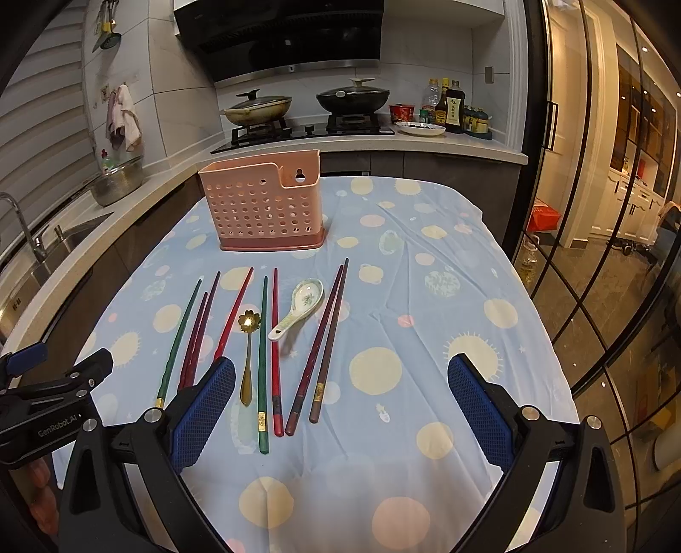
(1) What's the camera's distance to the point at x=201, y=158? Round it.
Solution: 90 centimeters
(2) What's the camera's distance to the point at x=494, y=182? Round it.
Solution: 88 centimeters
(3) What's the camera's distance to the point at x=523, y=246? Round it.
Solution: 113 centimeters
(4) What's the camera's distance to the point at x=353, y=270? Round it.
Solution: 37 centimeters
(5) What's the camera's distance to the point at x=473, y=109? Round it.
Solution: 97 centimeters
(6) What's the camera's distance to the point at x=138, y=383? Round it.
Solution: 23 centimeters
